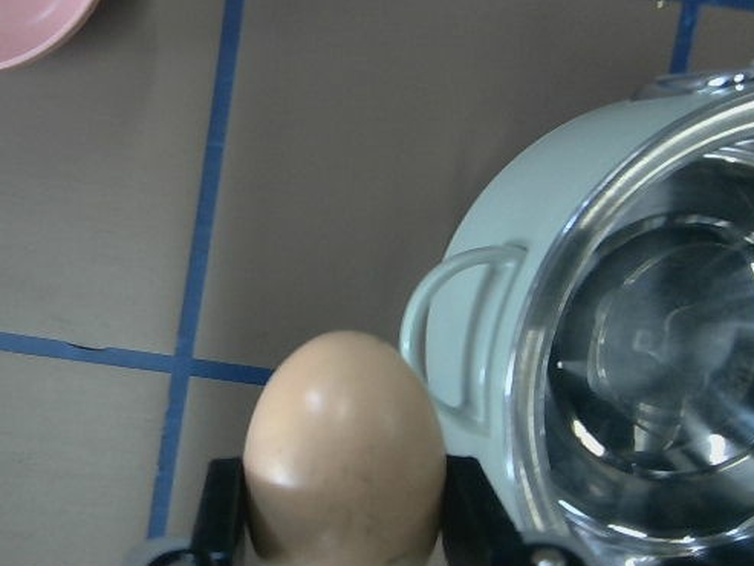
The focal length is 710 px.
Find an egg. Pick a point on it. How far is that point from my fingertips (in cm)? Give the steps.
Where the fingertips would meet: at (340, 499), depth ≈ 16.0 cm
Egg: at (344, 445), depth ≈ 13.6 cm
Ahead = object depth − fingertip depth = 13.6 − 16.0 = -2.4 cm
Right of the fingertips ≈ -0.1 cm
Down from the fingertips ≈ -1.9 cm
Total distance = √(ahead² + right² + down²) = √((-2.4)² + (-0.1)² + (-1.9)²) = 3.1 cm
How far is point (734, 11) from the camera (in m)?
0.38
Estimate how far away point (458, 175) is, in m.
0.38
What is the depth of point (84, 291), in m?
0.38
